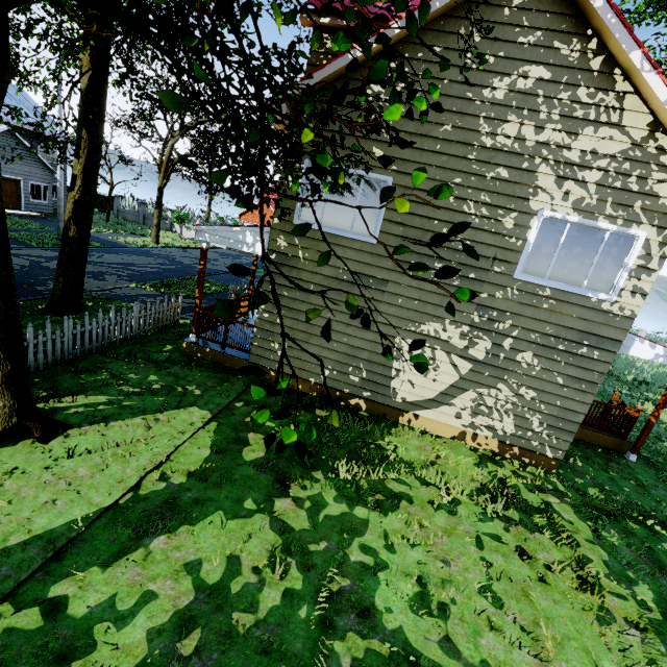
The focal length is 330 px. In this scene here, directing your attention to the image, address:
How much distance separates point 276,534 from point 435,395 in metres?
4.87

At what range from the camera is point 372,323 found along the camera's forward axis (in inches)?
314

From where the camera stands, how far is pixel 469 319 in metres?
7.48

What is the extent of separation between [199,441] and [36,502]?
2289 mm

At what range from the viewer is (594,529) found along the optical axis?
6340mm

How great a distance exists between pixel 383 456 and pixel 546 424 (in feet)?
13.1

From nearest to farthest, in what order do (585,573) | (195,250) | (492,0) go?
(585,573) < (492,0) < (195,250)

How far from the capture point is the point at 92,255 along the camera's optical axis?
18500 millimetres

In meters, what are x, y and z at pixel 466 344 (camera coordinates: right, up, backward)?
(3.04, -0.25, -7.62)

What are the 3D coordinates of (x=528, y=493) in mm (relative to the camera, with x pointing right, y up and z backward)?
(4065, -3328, -6938)

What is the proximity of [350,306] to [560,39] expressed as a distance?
25.5 ft

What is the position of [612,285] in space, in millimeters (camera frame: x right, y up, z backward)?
(5672, 986, -6785)

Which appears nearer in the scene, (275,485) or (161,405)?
(275,485)

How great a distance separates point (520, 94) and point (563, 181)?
1836 mm

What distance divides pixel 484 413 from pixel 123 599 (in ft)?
24.1

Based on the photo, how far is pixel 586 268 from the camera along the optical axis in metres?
6.81

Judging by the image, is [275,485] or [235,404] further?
[235,404]

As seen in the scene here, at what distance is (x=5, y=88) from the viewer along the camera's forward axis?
371 cm

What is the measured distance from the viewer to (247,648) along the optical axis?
3.41 meters

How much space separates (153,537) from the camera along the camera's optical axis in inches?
168

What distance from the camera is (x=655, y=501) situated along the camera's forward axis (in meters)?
7.74

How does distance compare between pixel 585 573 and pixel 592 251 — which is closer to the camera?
pixel 585 573

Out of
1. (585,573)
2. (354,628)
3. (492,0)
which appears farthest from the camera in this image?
(492,0)
